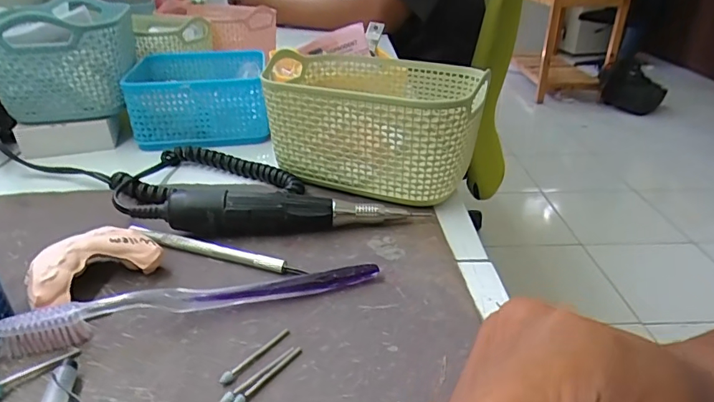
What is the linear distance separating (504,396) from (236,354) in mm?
140

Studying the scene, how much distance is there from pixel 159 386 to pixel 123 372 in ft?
0.069

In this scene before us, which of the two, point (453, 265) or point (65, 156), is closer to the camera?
point (453, 265)

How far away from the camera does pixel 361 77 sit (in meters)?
0.436

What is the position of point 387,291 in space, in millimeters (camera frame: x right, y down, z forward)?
(17, 51, 270)

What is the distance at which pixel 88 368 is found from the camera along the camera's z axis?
222mm

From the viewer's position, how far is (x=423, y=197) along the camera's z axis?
1.129 ft

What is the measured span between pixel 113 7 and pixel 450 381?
1.646 ft

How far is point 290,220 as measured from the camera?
1.024 ft

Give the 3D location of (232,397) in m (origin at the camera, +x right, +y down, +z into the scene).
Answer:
(-0.053, 0.084, 0.204)

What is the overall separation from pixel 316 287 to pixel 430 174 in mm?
119

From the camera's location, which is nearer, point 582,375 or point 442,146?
point 582,375

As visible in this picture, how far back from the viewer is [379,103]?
12.40 inches

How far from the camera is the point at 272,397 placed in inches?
8.19

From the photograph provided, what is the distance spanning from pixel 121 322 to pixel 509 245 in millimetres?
1633

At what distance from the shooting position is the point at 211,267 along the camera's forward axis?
29.1 cm

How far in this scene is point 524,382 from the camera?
133mm

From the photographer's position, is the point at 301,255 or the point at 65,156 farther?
the point at 65,156

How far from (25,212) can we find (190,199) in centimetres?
13.6

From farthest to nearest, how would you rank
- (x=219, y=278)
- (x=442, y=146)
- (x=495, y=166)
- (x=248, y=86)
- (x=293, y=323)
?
1. (x=495, y=166)
2. (x=248, y=86)
3. (x=442, y=146)
4. (x=219, y=278)
5. (x=293, y=323)

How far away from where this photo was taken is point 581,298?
6.070 feet

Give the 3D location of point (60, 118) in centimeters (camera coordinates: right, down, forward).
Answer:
(-26.5, -7.4, 42.9)

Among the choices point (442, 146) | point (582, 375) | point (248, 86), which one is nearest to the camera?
point (582, 375)
